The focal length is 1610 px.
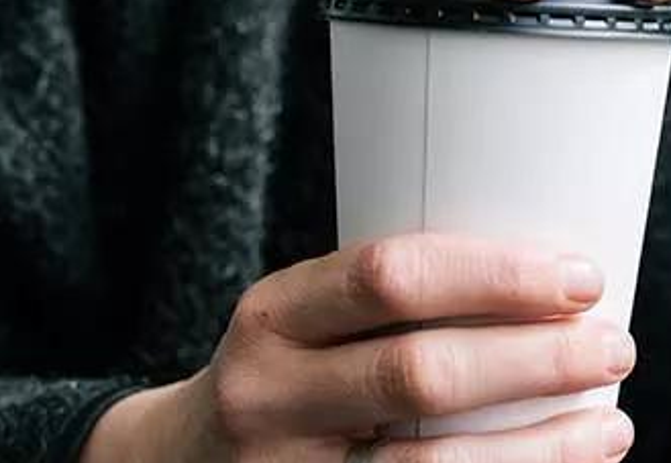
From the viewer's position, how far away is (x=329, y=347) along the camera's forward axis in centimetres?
51

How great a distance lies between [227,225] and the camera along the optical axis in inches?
31.2

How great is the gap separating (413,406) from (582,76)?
110 mm

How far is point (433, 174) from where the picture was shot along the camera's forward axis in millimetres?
477

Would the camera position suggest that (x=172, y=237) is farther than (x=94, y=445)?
Yes

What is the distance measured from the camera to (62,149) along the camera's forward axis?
2.66 ft

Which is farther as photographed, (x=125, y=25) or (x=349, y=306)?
(x=125, y=25)

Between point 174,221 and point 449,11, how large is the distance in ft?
1.22

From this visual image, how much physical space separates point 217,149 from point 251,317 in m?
0.28

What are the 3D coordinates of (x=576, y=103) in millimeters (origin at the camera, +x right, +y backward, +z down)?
(70, -466, -37)

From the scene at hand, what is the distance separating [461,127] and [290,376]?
0.10 meters

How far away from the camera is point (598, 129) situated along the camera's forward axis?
47 cm

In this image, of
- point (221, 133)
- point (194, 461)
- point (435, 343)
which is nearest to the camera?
point (435, 343)

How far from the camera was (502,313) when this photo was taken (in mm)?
476

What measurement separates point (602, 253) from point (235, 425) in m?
0.13

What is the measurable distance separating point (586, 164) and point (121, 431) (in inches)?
9.3

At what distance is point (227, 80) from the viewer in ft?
2.62

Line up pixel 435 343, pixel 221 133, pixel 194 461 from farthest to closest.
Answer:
pixel 221 133 > pixel 194 461 > pixel 435 343

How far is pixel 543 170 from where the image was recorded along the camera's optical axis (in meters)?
0.47

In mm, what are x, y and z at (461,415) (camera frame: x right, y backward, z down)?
(39, -494, 56)

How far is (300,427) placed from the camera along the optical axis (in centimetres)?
52

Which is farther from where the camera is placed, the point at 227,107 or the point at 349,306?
the point at 227,107

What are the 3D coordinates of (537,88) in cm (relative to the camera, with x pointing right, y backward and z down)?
(6, -46, -4)
